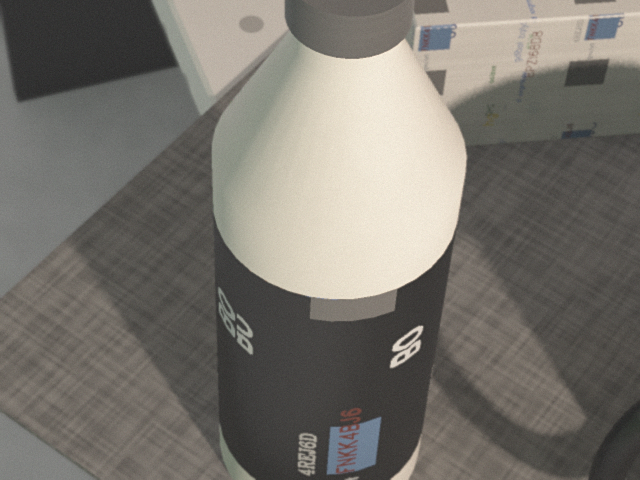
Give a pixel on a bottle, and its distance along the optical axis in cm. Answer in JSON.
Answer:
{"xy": [332, 247], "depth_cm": 37.3}

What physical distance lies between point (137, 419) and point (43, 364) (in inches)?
1.55

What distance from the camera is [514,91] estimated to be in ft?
1.849

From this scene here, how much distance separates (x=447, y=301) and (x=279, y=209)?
0.177 meters

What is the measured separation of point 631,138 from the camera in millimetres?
591

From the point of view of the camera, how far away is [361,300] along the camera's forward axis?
0.390m

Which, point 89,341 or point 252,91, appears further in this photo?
point 89,341

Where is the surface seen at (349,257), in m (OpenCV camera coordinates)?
(0.007, 0.004, 0.376)

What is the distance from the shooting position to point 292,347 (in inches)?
16.09

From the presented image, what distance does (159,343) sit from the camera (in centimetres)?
52.3

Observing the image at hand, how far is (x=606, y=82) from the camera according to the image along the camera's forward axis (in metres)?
0.566

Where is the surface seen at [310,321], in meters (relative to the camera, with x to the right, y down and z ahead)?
(-0.002, 0.021, 0.397)

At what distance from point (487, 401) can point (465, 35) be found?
0.128 metres

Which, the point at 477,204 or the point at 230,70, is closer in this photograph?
the point at 477,204

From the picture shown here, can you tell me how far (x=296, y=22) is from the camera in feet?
1.138

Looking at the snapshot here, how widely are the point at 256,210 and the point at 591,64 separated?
0.222 m

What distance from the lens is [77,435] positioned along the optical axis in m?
0.499

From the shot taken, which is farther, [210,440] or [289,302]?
[210,440]
